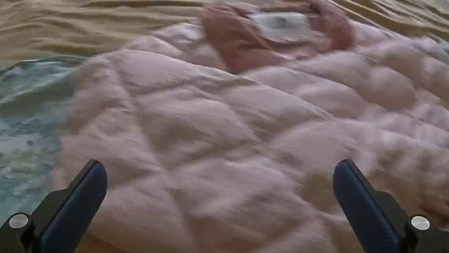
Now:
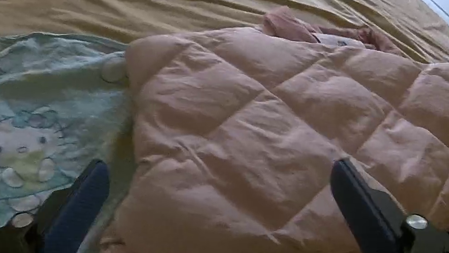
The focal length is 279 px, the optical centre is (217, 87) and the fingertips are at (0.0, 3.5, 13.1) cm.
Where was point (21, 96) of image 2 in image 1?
[14, 113]
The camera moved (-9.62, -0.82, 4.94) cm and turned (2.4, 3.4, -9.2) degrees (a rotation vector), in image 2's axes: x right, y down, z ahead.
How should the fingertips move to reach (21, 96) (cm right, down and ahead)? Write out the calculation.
In image 1: (14, 113)
Lens distortion: too large to triangulate
Depth by eye ~ 24.3 cm
Right of the camera ~ -20.7 cm
Down from the camera ~ 1.0 cm
From the fingertips = (right, down, depth) - fingertips = (-20.7, 1.0, 24.3) - (0.0, 3.5, 13.1) = (-20.7, -2.5, 11.2) cm
Between the fingers? no
